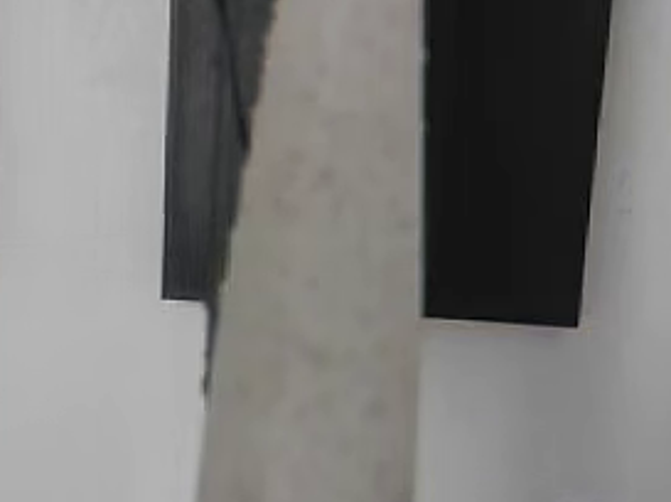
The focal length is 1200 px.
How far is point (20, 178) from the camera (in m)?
0.232
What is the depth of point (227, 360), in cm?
9.4
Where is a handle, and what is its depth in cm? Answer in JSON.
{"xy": [313, 313], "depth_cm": 9.1}
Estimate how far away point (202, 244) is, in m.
0.226
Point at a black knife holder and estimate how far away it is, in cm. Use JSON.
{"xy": [522, 67], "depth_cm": 21.1}
